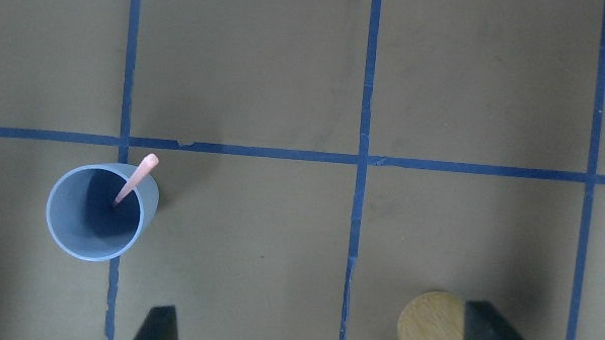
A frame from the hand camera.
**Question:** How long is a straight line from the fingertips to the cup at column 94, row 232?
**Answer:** Something like 0.327 meters.

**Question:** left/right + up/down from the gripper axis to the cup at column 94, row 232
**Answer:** Shift 0.184 meters left and 0.053 meters down.

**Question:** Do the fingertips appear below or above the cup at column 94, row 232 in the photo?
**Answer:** In the photo, the fingertips are below the cup at column 94, row 232.

